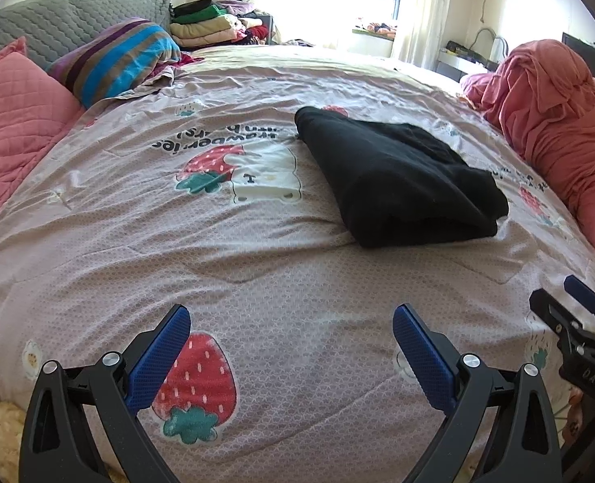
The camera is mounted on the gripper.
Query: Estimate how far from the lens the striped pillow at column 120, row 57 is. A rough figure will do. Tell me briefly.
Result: The distance from the camera to the striped pillow at column 120, row 57 is 45 centimetres.
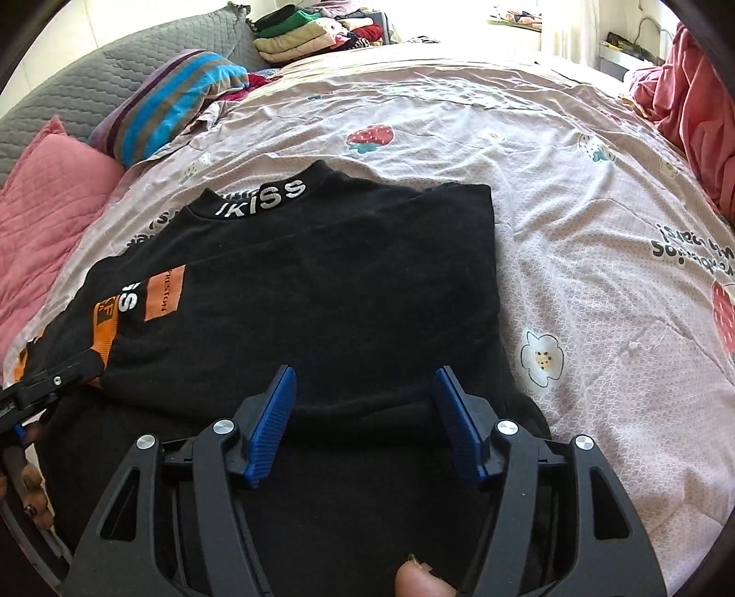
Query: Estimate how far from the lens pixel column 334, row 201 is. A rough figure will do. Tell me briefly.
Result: The distance from the camera to pixel column 334, row 201 is 22 centimetres.
